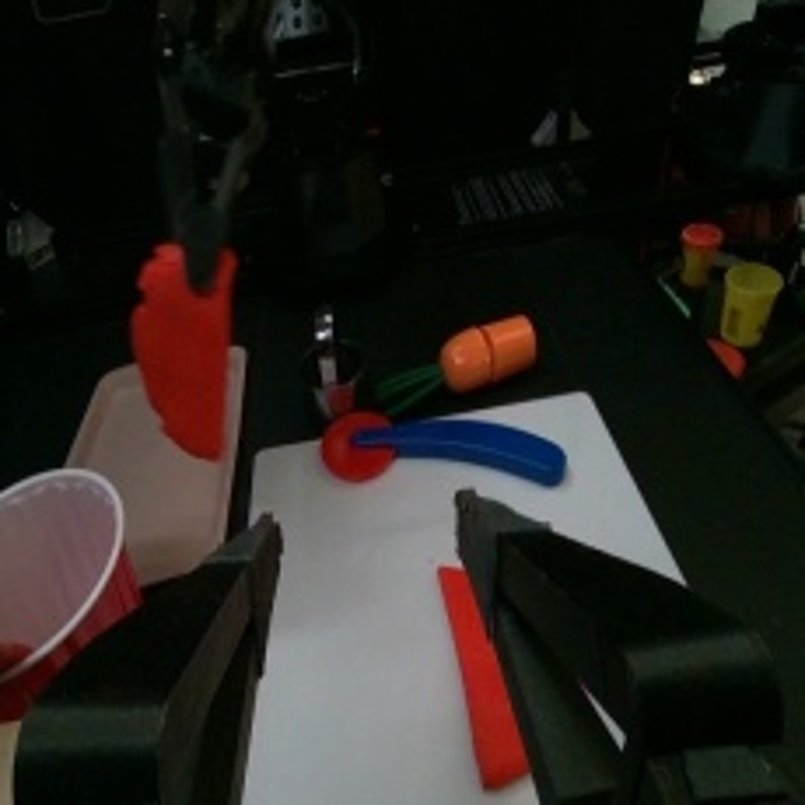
Work out whether the orange cylinder located at (481, 348) or the red stick located at (481, 677) is the more distant one. The orange cylinder is the farther one.
How long is the orange cylinder located at (481, 348) in actual size? A rough figure will do. I'd say 9 cm.
